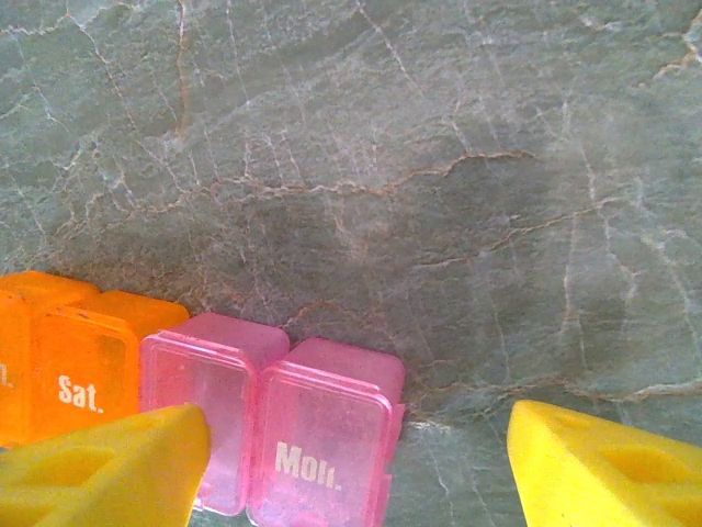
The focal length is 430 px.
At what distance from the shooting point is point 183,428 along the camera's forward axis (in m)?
0.082

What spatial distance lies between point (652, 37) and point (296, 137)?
0.073m

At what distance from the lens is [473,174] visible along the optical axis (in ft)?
0.298

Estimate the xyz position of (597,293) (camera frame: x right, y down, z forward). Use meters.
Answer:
(0.050, 0.007, 0.089)

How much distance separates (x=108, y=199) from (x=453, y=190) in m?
0.091

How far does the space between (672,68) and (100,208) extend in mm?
136

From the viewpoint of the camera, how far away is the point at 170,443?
0.077 m

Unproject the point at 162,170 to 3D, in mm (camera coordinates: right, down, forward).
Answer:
(-50, -23, 110)

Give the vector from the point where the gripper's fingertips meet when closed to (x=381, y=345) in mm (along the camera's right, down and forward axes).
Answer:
(6, -15, 9)

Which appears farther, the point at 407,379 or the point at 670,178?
the point at 407,379

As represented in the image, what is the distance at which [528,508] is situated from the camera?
8.4 cm

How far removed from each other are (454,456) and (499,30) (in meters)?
0.095

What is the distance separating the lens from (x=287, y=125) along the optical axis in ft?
0.326

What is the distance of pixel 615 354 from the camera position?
9.0 centimetres

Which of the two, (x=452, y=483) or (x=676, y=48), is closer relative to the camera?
(x=676, y=48)

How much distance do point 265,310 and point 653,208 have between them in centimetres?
8.8

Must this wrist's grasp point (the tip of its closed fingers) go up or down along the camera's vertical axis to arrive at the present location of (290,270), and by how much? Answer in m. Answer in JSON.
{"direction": "up", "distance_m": 0.033}

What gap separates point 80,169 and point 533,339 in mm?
124

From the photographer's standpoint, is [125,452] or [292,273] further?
[292,273]

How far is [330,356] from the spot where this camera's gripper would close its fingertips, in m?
0.015

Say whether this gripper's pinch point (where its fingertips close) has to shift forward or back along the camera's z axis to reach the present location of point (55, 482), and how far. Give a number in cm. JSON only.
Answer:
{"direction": "back", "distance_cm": 2.5}

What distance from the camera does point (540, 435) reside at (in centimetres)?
7.9

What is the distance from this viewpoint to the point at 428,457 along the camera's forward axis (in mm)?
105

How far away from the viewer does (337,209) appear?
10.0cm

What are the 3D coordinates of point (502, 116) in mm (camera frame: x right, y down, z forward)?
(30, -29, 88)
